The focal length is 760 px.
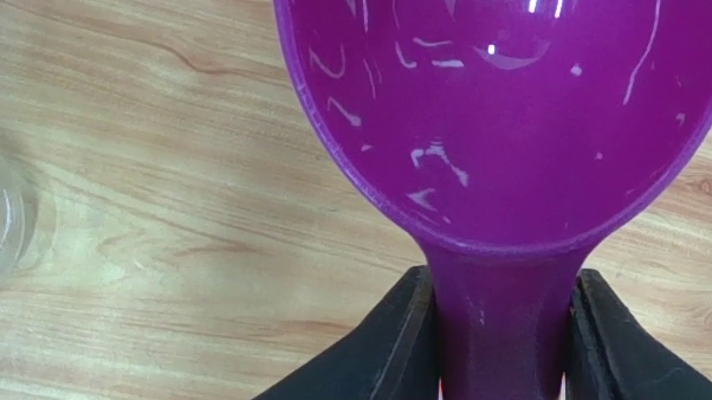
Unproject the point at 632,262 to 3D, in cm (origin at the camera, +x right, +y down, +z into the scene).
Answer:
(11.3, 2.5, 29.8)

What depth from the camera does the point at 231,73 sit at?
295 mm

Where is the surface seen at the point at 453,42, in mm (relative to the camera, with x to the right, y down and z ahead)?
(13, -21, 99)

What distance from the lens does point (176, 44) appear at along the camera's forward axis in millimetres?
295

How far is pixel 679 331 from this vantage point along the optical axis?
0.300 m

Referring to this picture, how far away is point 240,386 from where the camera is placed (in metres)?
0.304

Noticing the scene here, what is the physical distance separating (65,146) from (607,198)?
9.49 inches

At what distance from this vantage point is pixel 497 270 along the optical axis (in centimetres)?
10.8

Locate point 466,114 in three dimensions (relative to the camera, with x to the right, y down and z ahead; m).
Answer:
(0.015, -0.012, 0.102)

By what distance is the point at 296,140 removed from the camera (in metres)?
0.297

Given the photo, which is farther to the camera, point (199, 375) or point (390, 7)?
point (199, 375)

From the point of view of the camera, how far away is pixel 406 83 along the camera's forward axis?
0.102m

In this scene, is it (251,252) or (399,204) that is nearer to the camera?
(399,204)

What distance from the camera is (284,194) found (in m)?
0.298

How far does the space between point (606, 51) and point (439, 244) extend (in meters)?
0.035

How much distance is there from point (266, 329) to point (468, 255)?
206 millimetres

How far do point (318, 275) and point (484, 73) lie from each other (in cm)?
20.8

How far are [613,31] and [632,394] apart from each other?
4.6cm

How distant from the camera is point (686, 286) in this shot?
0.298 meters

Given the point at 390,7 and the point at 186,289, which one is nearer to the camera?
the point at 390,7
